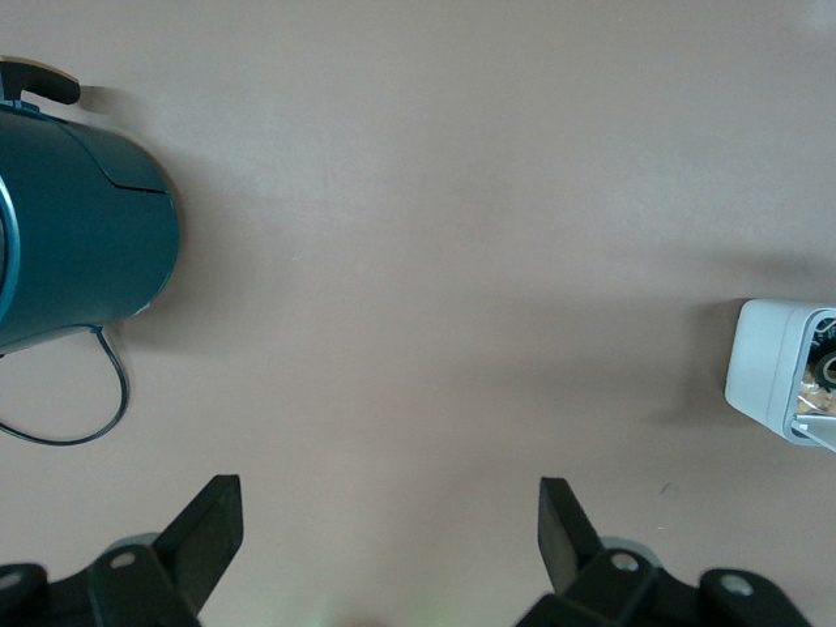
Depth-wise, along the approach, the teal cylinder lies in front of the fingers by 0.285 m.
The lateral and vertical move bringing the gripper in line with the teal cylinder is 0.279 m left and 0.112 m up.
